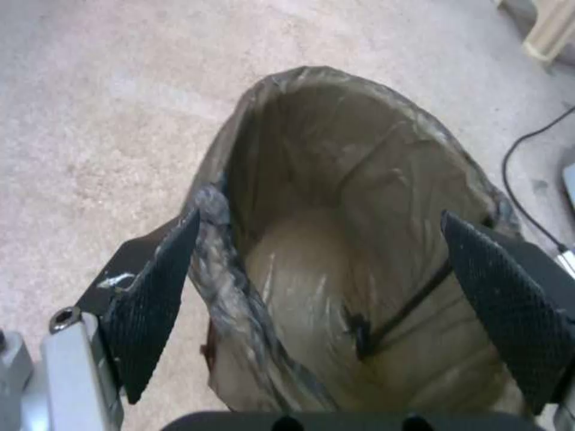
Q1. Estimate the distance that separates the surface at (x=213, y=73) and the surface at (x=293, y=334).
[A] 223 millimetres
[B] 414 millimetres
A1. B

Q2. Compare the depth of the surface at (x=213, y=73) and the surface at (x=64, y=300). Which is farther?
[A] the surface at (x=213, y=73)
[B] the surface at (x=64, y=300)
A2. A

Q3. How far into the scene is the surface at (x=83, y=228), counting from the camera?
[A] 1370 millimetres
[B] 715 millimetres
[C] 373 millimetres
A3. C

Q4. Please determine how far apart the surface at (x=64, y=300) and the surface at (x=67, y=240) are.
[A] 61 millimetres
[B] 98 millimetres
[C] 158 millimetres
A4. A

